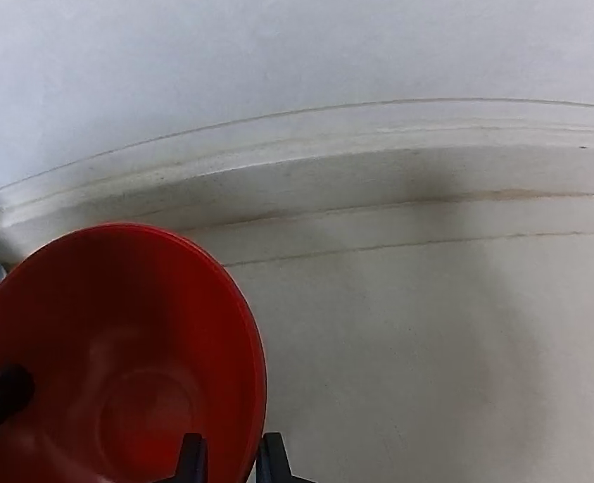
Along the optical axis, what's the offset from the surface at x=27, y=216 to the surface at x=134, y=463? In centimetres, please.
-9.0 centimetres
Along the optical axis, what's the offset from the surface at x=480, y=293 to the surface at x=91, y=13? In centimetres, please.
-6.1 centimetres
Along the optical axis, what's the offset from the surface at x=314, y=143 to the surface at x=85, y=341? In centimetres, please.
-6.7 centimetres
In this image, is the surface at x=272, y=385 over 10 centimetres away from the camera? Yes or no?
Yes
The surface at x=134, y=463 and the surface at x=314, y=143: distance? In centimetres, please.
17.6 centimetres
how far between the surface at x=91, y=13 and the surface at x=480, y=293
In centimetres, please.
23.0 centimetres
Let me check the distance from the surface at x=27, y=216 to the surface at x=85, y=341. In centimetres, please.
12.8 centimetres
